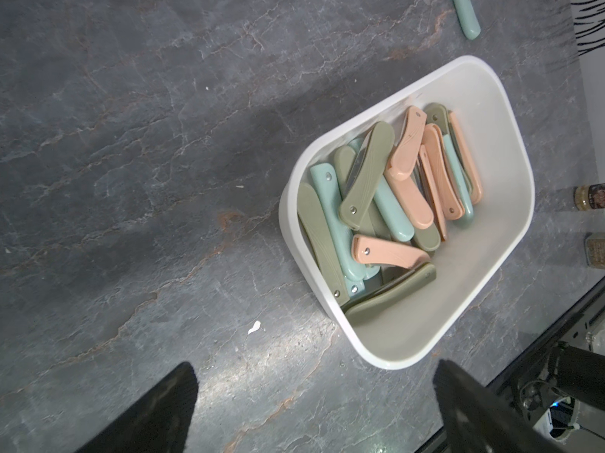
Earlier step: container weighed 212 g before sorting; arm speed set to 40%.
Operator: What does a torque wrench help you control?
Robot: A torque wrench helps you control how tightly a bolt or nut is turned.
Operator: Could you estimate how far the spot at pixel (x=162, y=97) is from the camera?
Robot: I'd estimate 7.3 inches.
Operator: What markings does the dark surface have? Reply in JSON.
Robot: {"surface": "dark grey", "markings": "marble-like veins, some pale and some rusty brown"}
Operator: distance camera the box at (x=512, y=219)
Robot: Somewhere near 9.6 inches.
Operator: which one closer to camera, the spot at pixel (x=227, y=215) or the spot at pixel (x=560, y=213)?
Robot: The nearer one is the spot at pixel (x=227, y=215).
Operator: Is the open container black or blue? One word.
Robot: White
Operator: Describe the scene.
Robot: An open white container sits on a dark grey, veined surface, holding a pile of slim green, light blue and peach plastic pieces with rounded ends. Another light blue piece lies outside it near the top edge. Two dark gripper fingers show at the bottom, and small jars and a black appliance are at the right.
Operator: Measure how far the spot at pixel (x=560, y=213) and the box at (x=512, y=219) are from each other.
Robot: Close to 9.5 inches.
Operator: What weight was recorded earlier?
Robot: The container's recorded weight was 212 g.
